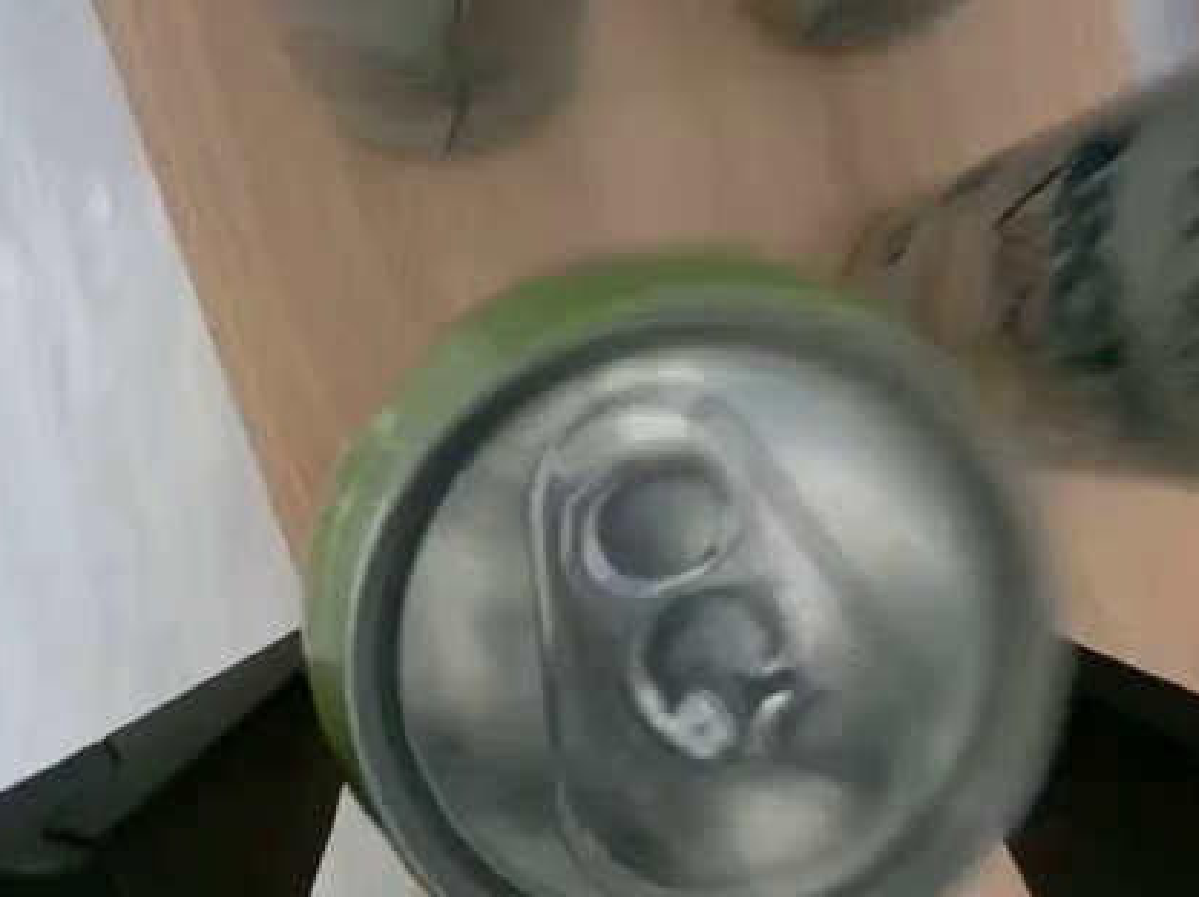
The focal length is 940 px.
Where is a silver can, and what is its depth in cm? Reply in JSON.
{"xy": [441, 73], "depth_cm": 15.2}
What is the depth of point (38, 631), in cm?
22.8
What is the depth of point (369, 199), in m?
0.181
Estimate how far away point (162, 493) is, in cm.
22.7
